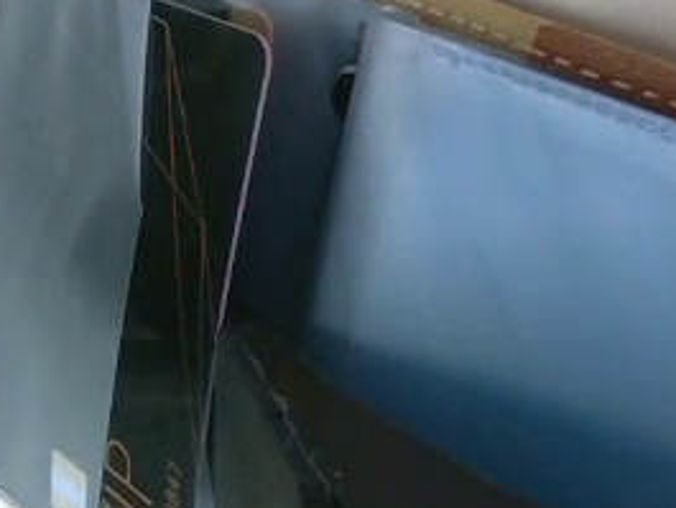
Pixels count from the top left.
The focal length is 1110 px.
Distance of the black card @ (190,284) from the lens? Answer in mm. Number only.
137
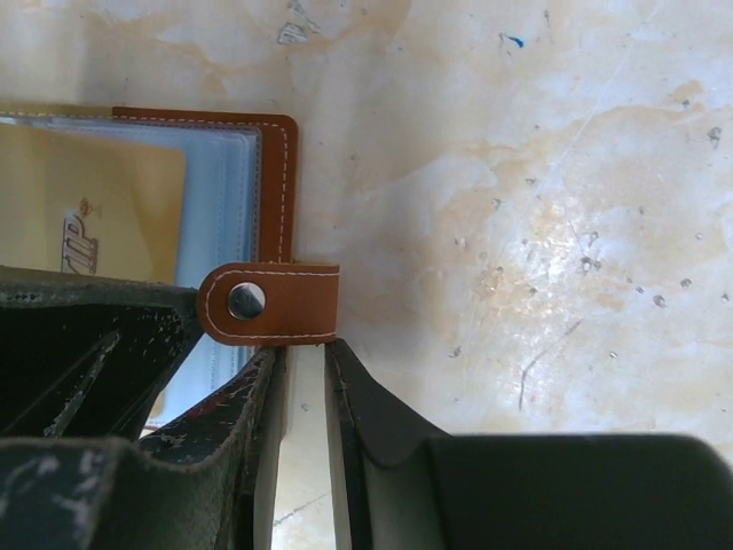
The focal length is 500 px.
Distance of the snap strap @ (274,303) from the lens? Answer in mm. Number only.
124
